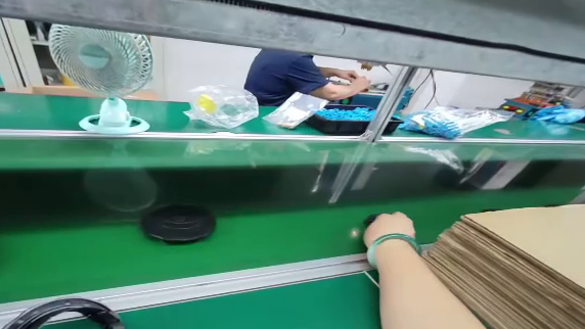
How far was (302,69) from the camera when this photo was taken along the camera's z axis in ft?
4.778

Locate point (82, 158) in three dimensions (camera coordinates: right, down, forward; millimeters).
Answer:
(-637, -28, 919)

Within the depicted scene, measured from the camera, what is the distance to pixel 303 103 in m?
1.218

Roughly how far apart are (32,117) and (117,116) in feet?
5.003

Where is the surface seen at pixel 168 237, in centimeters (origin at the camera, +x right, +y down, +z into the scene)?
(-18.9, 14.5, 44.7)

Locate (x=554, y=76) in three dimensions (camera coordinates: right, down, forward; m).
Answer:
(0.272, -0.115, 0.411)

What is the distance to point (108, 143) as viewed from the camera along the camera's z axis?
0.925m

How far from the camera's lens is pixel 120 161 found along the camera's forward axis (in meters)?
0.957

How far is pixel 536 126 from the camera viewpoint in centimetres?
258.4

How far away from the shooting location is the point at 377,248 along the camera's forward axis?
48.3 centimetres

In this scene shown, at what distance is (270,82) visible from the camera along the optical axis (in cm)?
145.8

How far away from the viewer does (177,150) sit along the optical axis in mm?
1042

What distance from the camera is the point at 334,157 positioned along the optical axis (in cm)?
201.8
